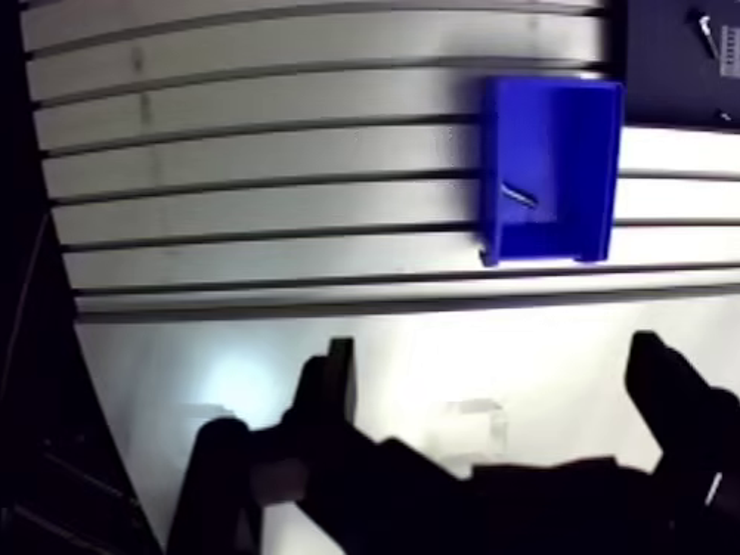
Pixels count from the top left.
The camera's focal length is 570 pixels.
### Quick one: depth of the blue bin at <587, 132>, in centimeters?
45.1 centimeters.

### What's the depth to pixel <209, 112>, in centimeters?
47.0 centimeters.

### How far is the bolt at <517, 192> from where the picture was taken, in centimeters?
49.1 centimeters.

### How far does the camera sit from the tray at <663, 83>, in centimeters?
44.7 centimeters.

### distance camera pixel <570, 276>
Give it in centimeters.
53.7 centimeters.

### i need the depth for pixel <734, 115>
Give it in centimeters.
45.6 centimeters.

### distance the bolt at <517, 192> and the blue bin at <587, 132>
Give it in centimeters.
8.4 centimeters.

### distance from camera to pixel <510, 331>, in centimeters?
54.7 centimeters.

